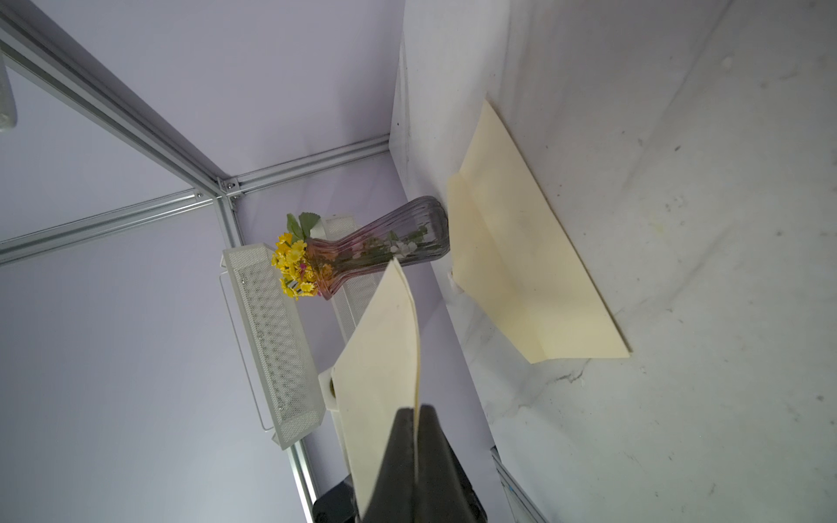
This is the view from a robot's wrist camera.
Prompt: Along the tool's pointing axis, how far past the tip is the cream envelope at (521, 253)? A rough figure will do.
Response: 0.20 meters

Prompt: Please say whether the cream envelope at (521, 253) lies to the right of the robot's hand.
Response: Yes

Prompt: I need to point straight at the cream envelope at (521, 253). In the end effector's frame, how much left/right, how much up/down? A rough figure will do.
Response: Right 0.10 meters, down 0.04 meters

